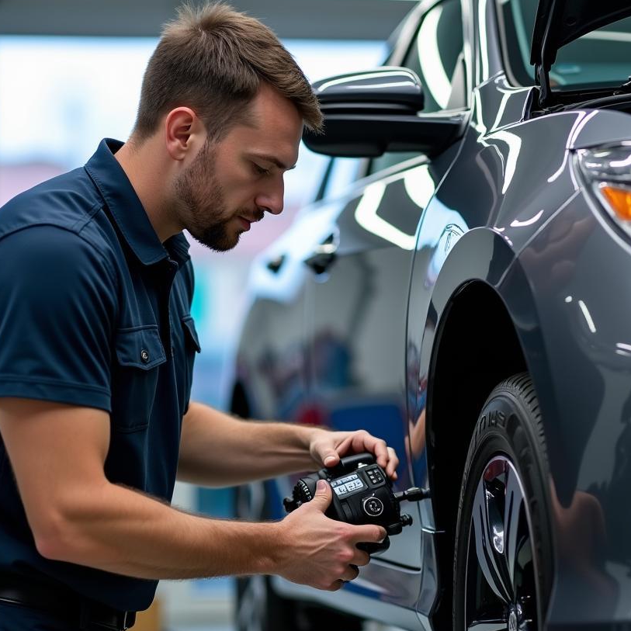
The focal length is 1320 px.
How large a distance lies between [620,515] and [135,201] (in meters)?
0.85

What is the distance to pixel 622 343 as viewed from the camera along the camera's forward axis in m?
1.45

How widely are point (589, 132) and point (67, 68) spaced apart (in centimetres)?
693

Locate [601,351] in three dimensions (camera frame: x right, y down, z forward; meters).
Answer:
(0.32, 0.04, 1.48)

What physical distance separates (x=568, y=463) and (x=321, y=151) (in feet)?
3.29

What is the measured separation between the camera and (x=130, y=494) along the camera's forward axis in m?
1.70

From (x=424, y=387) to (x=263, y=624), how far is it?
1672 millimetres

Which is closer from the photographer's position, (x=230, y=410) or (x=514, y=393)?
(x=514, y=393)

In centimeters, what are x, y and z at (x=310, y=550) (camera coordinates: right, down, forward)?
(-1, 33, 184)

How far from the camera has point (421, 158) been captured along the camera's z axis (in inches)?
96.8

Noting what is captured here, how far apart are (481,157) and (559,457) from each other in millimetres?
661

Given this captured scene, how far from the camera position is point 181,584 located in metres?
5.89

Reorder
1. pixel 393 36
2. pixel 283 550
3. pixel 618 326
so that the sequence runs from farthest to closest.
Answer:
pixel 393 36
pixel 283 550
pixel 618 326

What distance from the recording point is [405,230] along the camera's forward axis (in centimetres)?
237

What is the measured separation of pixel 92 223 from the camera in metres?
1.80

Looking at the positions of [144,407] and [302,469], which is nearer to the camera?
[144,407]

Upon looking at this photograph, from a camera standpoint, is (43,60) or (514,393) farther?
(43,60)

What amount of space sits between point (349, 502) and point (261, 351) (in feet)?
5.32

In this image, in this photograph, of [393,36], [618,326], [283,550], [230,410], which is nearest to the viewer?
[618,326]

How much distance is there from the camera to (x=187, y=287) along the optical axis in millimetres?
2282

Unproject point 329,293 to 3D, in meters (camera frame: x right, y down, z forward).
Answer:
(0.03, -0.05, 2.86)

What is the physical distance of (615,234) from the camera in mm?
1496

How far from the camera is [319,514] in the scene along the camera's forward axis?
1867 mm
